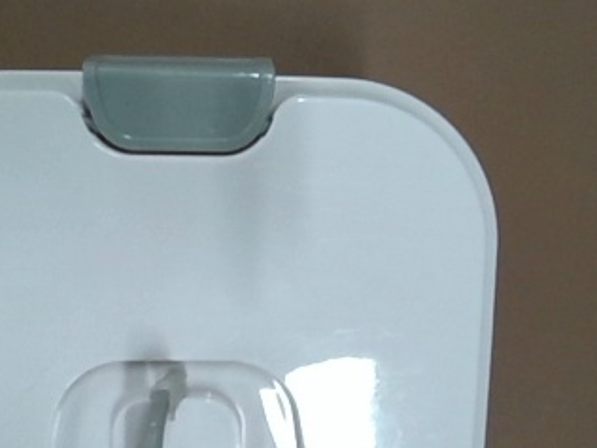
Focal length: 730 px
### From where this photo was taken, how far away is the surface at 369,411 (cm)? Return JSON.
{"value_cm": 26.9}

### Where along the depth axis is the surface at 184,231, counting from the camera (cm)? Return JSON.
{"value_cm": 25.5}

### Find the distance between the surface at 34,377 and the camera. [cm] Return JSON.
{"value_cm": 25.1}

### Find the depth of the surface at 352,258. [cm] Return JSON.
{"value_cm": 26.5}

### Estimate the real-world distance between the surface at 369,411 and the surface at 352,258. [cm] Return JSON.
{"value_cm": 5.8}

### Find the distance between the surface at 548,10 and the camera. [cm] Return JSON.
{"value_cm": 43.4}

### depth of the surface at 78,74
[cm] Return JSON.
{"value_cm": 24.9}

